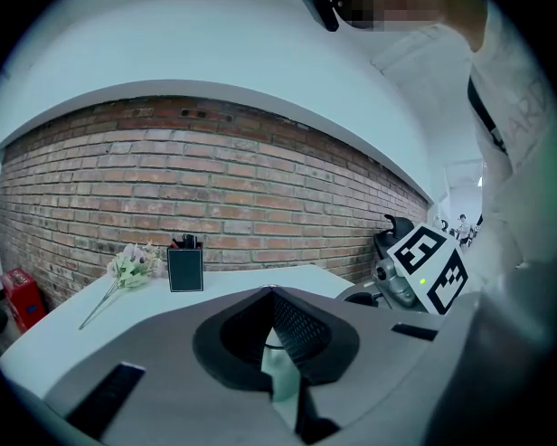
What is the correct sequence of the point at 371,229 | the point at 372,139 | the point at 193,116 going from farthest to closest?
the point at 371,229
the point at 372,139
the point at 193,116

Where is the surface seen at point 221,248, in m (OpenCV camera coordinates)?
(-0.234, 0.104, 0.531)

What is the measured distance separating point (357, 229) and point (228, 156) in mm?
881

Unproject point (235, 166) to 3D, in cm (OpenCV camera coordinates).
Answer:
(-18.1, -24.1, 53.8)

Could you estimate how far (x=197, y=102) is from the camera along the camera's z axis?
1.455 ft

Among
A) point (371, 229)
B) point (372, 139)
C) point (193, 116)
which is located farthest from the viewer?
point (371, 229)

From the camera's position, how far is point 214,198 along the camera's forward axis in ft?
1.682

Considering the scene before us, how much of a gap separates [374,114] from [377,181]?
0.520 metres

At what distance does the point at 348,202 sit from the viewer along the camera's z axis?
807 millimetres

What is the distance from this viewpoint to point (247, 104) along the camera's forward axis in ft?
1.579

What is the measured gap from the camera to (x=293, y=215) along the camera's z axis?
653 mm

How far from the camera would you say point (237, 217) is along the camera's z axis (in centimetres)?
55.2

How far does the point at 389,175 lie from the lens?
1038mm

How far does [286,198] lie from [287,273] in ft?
1.100

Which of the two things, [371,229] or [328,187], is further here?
[371,229]

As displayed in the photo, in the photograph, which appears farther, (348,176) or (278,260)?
(348,176)

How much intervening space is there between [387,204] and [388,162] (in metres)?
0.380

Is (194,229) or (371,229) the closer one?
(194,229)

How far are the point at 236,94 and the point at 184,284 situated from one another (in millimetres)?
701

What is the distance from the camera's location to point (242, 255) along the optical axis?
0.568 m

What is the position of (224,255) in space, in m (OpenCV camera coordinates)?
(-0.222, 0.136, 0.538)

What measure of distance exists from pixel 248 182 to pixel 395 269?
55.8 centimetres

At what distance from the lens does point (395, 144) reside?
0.840 metres
